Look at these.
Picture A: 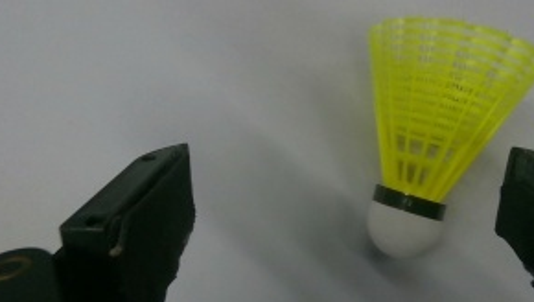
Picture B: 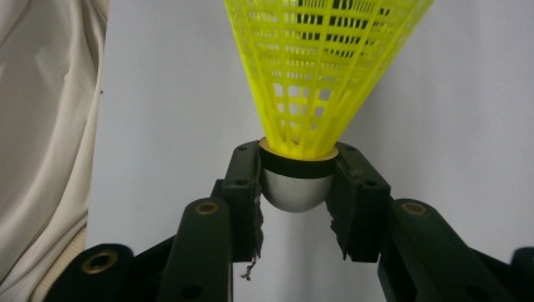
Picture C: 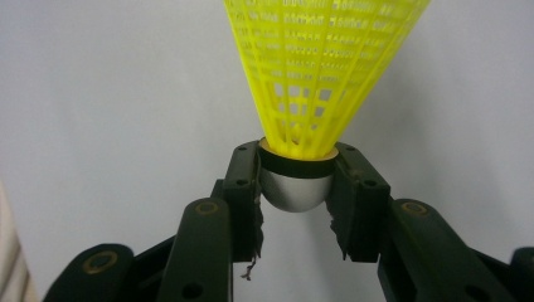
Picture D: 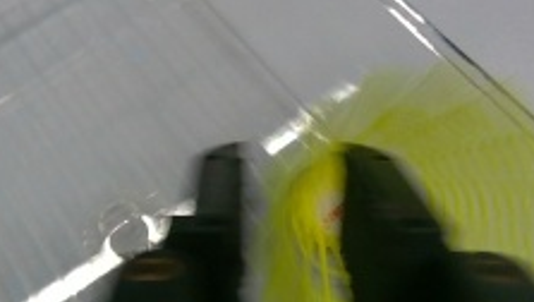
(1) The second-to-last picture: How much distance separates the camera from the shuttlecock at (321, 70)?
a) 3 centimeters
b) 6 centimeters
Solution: b
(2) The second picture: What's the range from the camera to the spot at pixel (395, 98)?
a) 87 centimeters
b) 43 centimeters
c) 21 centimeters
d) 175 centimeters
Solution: c
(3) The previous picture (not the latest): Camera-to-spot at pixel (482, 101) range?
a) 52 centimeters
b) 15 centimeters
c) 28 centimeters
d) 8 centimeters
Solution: b
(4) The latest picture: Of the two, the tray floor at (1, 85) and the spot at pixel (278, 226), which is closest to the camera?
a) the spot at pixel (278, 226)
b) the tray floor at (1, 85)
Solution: a
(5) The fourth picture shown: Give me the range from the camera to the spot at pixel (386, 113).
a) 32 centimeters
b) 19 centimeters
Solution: b
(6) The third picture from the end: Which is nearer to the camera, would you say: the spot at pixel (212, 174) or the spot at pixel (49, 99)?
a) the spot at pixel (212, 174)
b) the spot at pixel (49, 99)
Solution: a
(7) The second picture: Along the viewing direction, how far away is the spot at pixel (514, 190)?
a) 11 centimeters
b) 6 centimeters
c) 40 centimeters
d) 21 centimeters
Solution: d
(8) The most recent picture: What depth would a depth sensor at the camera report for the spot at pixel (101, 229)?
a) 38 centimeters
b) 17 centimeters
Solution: b
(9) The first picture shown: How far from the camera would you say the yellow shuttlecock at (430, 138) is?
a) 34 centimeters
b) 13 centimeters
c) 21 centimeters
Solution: b
